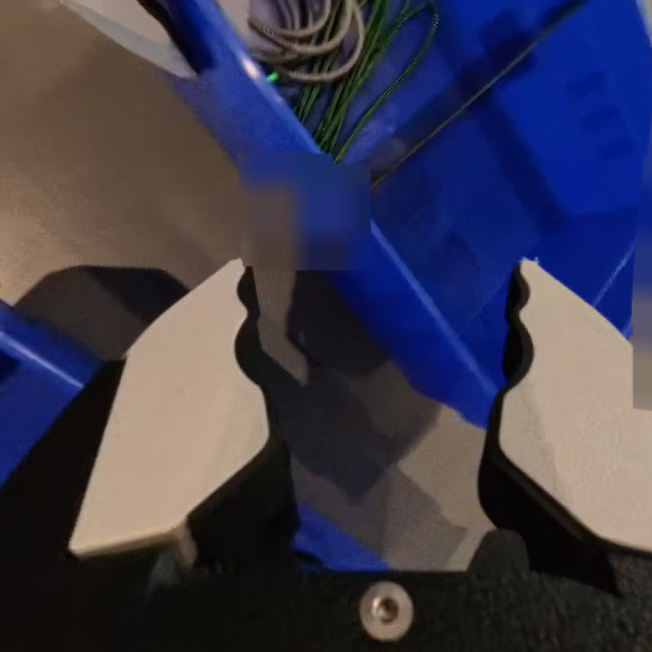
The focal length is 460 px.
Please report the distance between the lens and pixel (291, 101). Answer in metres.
0.256 metres from the camera.

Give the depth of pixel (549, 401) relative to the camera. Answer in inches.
I'd estimate 3.1 inches.

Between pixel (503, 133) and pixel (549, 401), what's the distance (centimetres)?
Somewhere around 28.6 centimetres.

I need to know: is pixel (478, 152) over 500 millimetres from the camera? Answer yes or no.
No.

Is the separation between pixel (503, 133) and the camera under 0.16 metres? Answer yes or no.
No.

